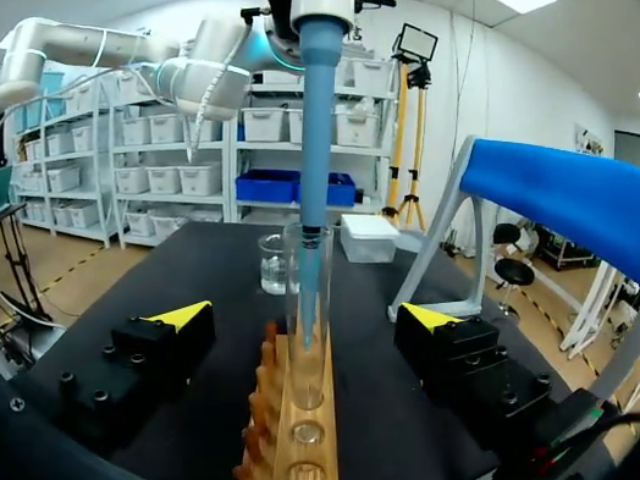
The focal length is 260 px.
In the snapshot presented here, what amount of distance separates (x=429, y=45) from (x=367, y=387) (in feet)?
6.147

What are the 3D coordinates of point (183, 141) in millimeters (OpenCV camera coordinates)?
(-1082, -770, 1734)

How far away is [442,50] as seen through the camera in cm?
183.4

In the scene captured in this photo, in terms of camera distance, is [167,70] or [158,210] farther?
[158,210]

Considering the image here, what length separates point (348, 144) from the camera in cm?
166.5

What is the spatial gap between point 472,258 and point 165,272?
2732 millimetres

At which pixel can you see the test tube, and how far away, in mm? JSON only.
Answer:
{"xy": [325, 297], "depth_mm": 114}

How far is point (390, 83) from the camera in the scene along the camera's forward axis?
1.527 metres

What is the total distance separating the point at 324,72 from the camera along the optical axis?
0.256ft

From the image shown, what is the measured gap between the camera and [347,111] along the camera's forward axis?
1537 millimetres

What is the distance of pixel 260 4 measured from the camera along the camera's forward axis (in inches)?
63.64

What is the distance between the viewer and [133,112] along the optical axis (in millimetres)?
1870

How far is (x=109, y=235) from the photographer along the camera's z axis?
76.17 inches

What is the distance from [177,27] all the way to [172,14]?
230 mm

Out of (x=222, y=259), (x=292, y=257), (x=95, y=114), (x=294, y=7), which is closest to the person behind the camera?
(x=294, y=7)

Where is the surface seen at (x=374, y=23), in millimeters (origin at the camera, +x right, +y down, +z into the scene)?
(549, -1996, 1745)

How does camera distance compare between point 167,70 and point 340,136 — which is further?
point 340,136

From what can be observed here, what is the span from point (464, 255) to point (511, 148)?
103.78 inches
